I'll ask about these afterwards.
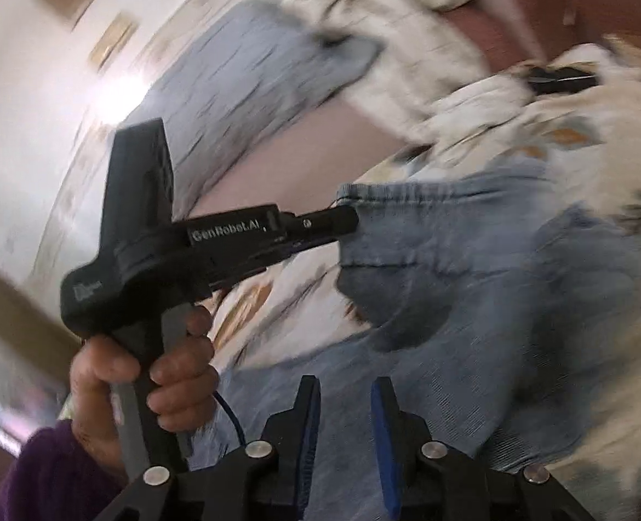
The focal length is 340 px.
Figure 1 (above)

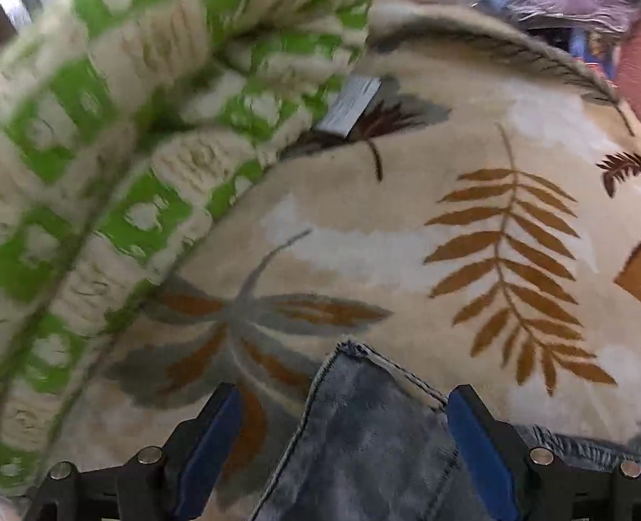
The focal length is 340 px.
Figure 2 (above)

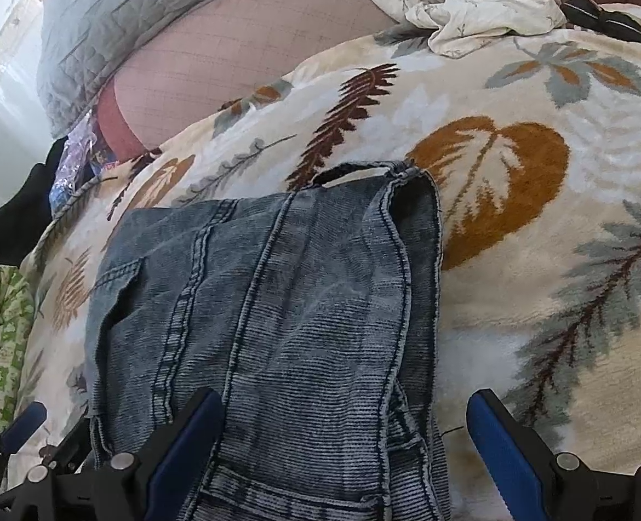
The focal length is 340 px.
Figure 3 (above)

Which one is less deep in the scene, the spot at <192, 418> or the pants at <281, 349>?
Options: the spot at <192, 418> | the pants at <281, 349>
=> the spot at <192, 418>
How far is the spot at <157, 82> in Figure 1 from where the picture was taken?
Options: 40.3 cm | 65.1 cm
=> 65.1 cm
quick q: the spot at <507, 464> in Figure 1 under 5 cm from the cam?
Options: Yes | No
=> No
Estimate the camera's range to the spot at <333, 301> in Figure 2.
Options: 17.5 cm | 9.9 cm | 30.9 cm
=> 17.5 cm
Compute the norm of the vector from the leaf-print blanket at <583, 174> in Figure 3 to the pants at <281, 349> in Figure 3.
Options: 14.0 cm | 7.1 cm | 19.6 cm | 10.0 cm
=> 19.6 cm
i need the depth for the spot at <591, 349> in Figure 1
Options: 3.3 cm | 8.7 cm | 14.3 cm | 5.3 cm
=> 14.3 cm
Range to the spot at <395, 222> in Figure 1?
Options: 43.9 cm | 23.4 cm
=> 23.4 cm
